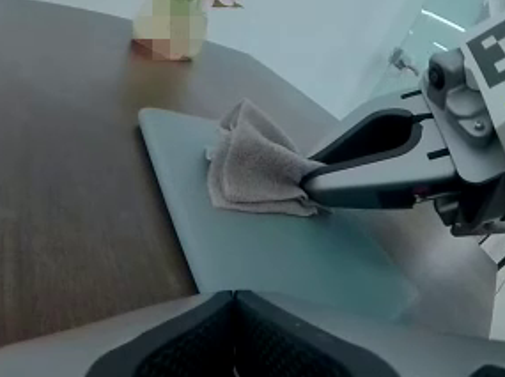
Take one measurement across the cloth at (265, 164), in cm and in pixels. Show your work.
Actual size ≈ 6.5 cm
Endpoints: (260, 212), (271, 121)
Size in the image = sqrt((271 - 260)^2 + (212 - 121)^2) = 92 px
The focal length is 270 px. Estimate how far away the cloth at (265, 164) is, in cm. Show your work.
Depth = focal length * actual size / size in the image = 270 * 6.5 / 92 = 19.1 cm
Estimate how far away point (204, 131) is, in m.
0.233
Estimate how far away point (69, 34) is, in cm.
34.9
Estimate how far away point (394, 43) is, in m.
1.118
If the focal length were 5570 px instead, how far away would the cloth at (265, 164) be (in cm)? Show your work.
Depth = focal length * actual size / size in the image = 5570 * 6.5 / 92 = 393.5 cm
